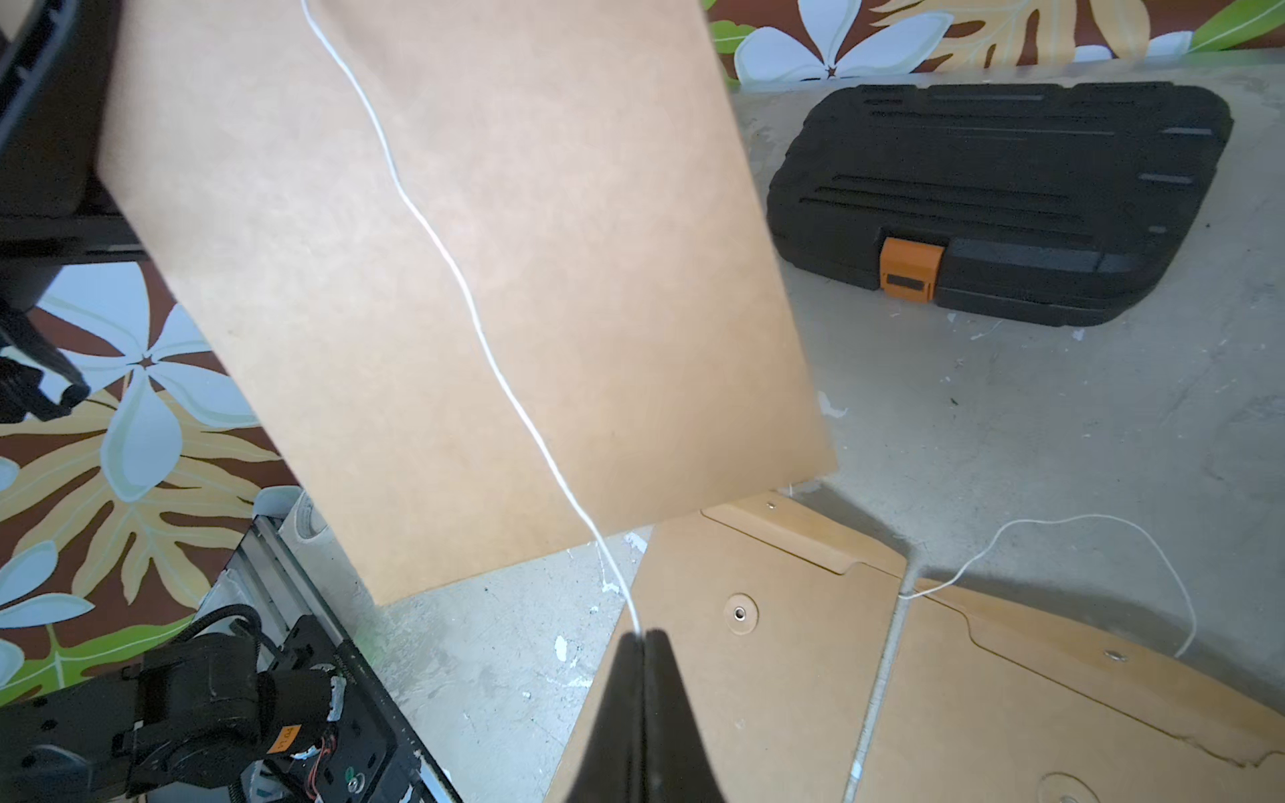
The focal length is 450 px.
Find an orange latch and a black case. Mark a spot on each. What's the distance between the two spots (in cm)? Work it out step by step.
Orange latch: pixel (907, 260), depth ≈ 31.8 cm
Black case: pixel (1055, 182), depth ≈ 27.9 cm
Offset in the image plane ≈ 7.7 cm
Depth offset = 31.8 - 27.9 = 3.9 cm
Straight-line distance = √(offset in the image plane² + depth offset²) = √(7.7² + 3.9²) = 8.6 cm
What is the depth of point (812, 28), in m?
0.486
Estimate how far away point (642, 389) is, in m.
0.128
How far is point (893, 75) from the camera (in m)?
0.483
